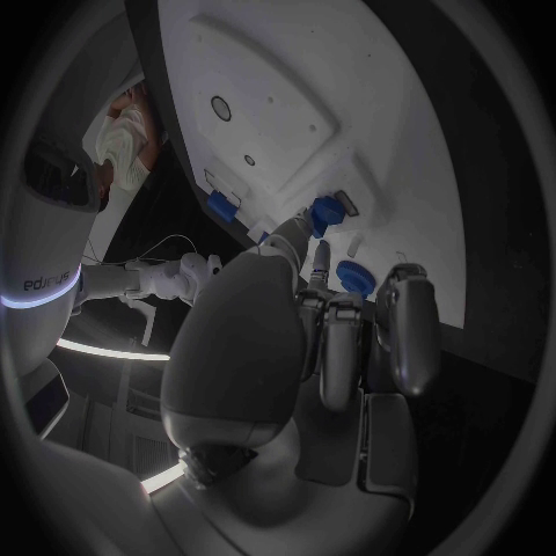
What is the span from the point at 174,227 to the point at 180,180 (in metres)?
0.331

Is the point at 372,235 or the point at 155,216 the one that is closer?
the point at 372,235

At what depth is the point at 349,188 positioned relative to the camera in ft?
0.327

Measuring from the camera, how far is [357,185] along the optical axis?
93 millimetres

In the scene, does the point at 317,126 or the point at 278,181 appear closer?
the point at 317,126

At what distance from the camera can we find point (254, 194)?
216 millimetres

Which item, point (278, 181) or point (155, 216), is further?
point (155, 216)

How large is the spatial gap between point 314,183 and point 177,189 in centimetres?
136.0

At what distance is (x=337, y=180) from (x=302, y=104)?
1.93 inches

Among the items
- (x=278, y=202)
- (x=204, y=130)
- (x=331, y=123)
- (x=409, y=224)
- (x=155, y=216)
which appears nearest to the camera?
(x=331, y=123)

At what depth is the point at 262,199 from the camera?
0.713ft

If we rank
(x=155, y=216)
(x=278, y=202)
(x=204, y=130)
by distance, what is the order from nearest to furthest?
(x=204, y=130) < (x=278, y=202) < (x=155, y=216)

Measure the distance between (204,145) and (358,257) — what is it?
0.240 metres

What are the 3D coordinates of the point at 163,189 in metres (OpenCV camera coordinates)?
(-0.949, -0.587, 0.987)

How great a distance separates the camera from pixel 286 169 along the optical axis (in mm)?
124

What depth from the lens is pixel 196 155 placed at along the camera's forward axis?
0.211 meters

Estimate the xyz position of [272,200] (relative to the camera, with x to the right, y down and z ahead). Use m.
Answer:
(-0.010, -0.085, 0.203)

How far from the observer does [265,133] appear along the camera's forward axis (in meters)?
0.101

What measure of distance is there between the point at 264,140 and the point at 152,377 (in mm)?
2646

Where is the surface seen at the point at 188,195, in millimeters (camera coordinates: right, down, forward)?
(-741, -542, 1064)

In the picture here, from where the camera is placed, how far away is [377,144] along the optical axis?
0.226 ft

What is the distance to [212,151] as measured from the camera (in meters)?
0.176

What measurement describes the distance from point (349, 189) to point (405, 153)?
0.046 meters
